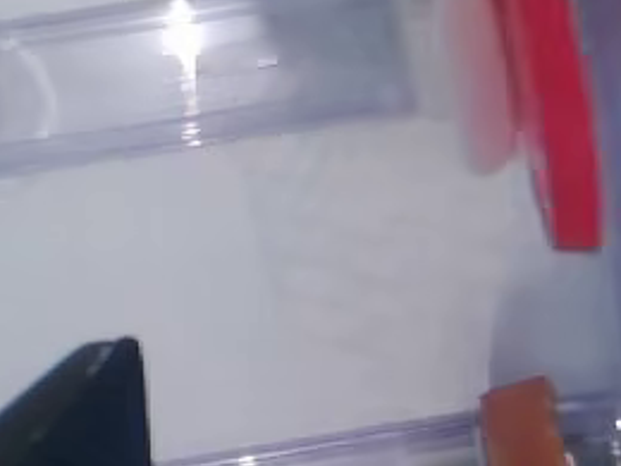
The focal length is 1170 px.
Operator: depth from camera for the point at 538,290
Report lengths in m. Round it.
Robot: It's 0.28 meters away.
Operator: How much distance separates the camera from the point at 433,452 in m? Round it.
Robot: About 0.30 meters from the camera.
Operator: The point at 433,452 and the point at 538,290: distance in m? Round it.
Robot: About 0.05 meters apart.
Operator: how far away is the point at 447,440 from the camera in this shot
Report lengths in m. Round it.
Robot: I'd estimate 0.30 meters.
